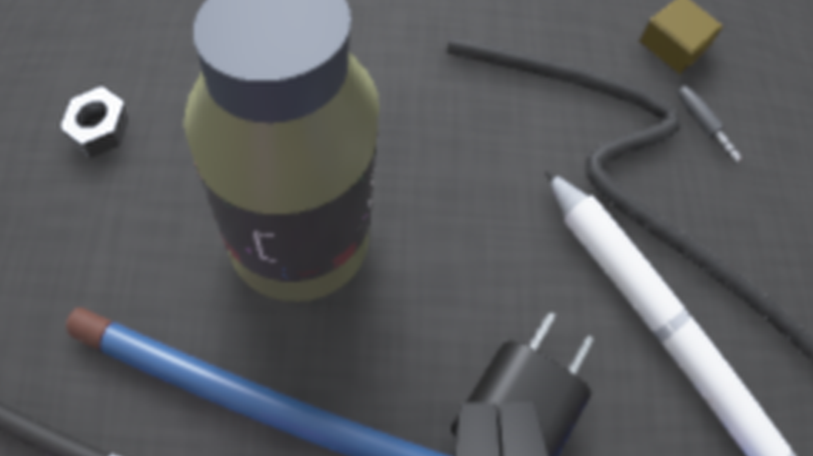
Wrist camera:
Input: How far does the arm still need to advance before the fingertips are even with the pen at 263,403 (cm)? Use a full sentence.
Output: The forward distance from the fingertips along the gripper's axis to the pen at 263,403 is 1.1 centimetres.
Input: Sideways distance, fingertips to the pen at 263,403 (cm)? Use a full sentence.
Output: The left-right offset of the pen at 263,403 with respect to the end effector is 6.0 centimetres to the left.
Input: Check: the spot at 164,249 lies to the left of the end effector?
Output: yep
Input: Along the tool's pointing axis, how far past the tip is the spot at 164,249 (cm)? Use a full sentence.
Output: The spot at 164,249 lies ahead of the gripper tips, along the gripper axis, by 5.4 centimetres.
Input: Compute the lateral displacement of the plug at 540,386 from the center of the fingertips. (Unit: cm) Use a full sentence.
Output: The TCP must translate sideways to align with the plug at 540,386, by 1.2 centimetres to the right.
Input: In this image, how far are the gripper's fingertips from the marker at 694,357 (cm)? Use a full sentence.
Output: The separation between the fingertips and the marker at 694,357 measures 7.2 centimetres.
